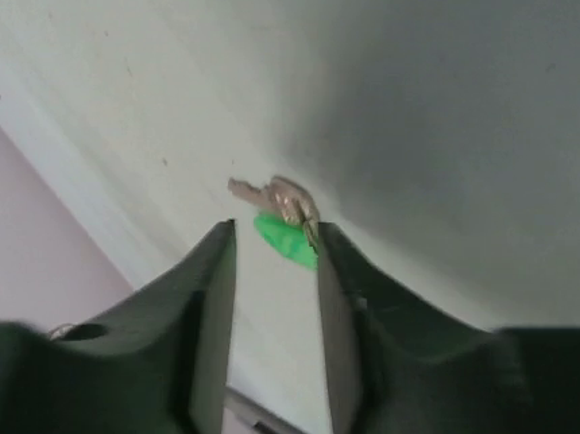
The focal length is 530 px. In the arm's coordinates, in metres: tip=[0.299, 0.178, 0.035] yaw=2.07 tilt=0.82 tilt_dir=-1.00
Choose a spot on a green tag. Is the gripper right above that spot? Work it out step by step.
Green tag: pixel (289, 239)
Spot straight below the gripper: (325, 194)
Gap right in the picture ≈ -0.010 m
Gap up in the picture ≈ -0.035 m
Picture right, in the arm's axes = (cos(yaw), sin(yaw)) = (cos(2.07), sin(2.07)) = (-0.479, 0.878)
Picture up, in the arm's axes = (-sin(yaw), cos(yaw)) = (-0.878, -0.479)
Move = gap right · picture right + gap up · picture up = -0.010 · (-0.479, 0.878) + (-0.035) · (-0.878, -0.479) = (0.036, 0.008) m
Target = tip + move = (0.299, 0.178) + (0.036, 0.008) = (0.335, 0.186) m
Distance to move = √(0.036² + 0.008²) = 0.037 m
Lined up (within 0.02 m)? 0.037 ≥ 0.02, so no
